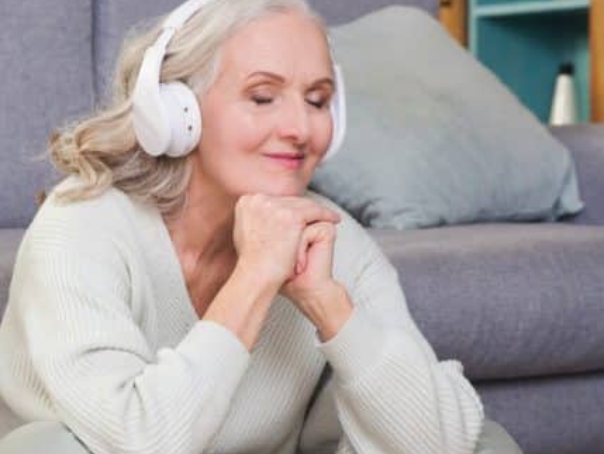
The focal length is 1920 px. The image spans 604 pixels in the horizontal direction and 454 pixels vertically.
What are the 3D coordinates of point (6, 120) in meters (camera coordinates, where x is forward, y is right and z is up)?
(2.86, -0.44, 0.16)

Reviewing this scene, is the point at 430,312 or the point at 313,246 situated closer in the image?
the point at 313,246

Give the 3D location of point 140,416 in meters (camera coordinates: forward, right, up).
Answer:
(1.76, -0.15, -0.18)

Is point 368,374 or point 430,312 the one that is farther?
point 430,312

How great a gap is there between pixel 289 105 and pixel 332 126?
3.1 inches

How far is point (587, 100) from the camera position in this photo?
15.4 ft

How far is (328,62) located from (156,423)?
45cm

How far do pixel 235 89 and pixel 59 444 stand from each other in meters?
0.41

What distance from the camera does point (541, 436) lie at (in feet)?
8.57

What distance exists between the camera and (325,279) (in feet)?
6.22

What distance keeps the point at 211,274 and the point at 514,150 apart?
3.52ft

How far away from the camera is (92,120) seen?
203 centimetres

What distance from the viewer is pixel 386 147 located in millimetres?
2895

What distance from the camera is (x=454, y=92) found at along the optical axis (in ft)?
10.1

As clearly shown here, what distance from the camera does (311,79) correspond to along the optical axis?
6.44 ft

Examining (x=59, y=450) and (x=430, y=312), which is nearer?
(x=59, y=450)

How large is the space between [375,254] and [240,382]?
25 centimetres

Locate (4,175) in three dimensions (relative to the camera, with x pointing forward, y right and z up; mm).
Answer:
(2852, -444, 77)

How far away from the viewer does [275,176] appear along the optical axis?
1.95 metres

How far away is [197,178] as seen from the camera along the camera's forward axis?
201 cm

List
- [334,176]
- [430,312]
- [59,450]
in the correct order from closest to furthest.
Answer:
[59,450], [430,312], [334,176]

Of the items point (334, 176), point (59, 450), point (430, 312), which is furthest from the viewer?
point (334, 176)

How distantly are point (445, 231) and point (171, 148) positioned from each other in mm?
917
